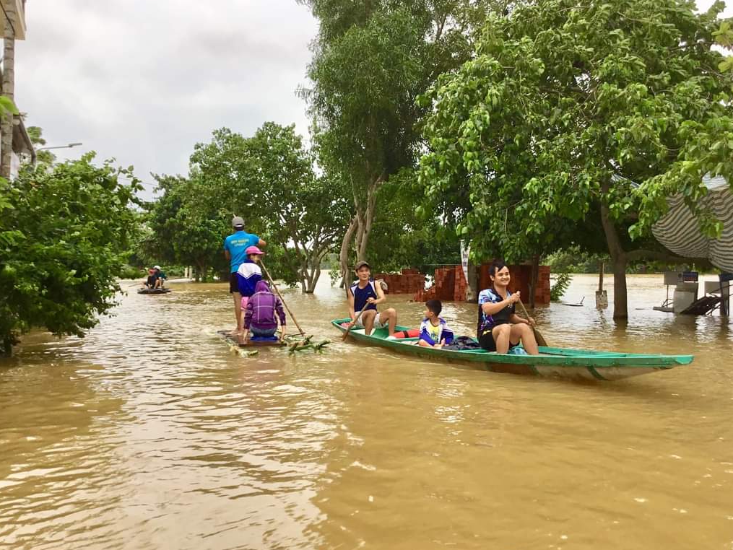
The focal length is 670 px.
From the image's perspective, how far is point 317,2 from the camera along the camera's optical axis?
24.1 meters

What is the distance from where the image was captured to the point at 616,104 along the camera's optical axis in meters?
13.5

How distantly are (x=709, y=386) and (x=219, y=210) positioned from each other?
28.7 m

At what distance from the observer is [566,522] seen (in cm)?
374

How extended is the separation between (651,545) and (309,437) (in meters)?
2.87

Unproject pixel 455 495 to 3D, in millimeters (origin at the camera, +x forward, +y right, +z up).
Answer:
(4162, 553, -1373)

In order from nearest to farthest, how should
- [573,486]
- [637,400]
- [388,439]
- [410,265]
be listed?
[573,486]
[388,439]
[637,400]
[410,265]

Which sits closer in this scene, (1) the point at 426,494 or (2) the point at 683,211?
(1) the point at 426,494

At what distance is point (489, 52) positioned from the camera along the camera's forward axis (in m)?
15.6

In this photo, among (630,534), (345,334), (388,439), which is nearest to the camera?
(630,534)

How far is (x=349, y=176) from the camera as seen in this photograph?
2548 cm

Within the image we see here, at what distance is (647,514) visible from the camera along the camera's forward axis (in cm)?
385

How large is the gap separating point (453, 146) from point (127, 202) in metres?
7.99

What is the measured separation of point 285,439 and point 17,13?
19.2 m

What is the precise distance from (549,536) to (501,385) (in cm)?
432

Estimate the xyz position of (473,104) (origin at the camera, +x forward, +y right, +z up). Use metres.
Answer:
(15.05, 2.42, 3.86)

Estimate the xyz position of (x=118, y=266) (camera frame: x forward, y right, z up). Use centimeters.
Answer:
(942, -348, 12)

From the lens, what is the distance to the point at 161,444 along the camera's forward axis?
17.5ft

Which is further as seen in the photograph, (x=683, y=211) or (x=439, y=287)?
(x=439, y=287)

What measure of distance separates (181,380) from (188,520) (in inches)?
188

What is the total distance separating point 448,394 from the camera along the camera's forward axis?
7.38 meters

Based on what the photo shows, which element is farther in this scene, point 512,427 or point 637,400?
point 637,400

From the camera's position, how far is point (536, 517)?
3.81 m
